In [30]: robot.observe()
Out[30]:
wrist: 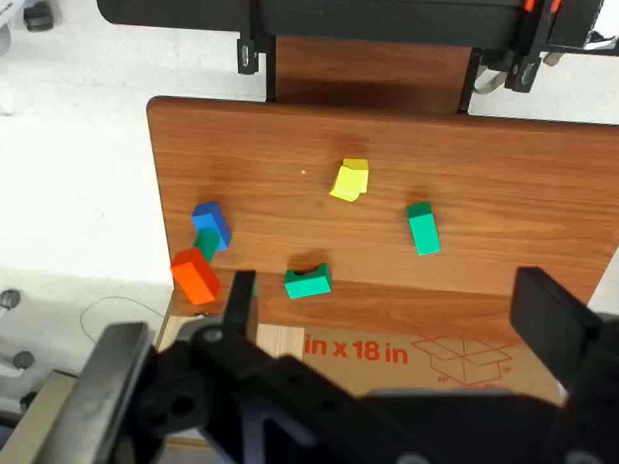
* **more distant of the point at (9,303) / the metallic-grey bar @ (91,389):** The point at (9,303)
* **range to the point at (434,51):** 1118 mm
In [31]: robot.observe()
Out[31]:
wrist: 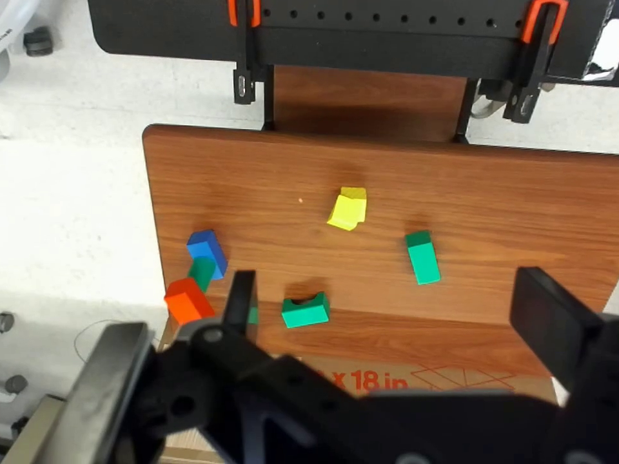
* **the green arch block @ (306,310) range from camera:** 634 mm
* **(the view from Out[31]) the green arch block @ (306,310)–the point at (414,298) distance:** 146 mm
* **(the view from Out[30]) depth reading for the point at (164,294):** 1747 mm
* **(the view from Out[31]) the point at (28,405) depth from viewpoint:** 2073 mm
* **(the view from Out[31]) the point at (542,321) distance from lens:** 144 mm
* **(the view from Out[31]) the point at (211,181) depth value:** 570 mm
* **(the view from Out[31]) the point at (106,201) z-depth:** 1465 mm
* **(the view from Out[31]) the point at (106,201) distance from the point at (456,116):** 1053 mm
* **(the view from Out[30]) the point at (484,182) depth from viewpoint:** 570 mm
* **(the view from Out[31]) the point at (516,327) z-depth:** 161 mm
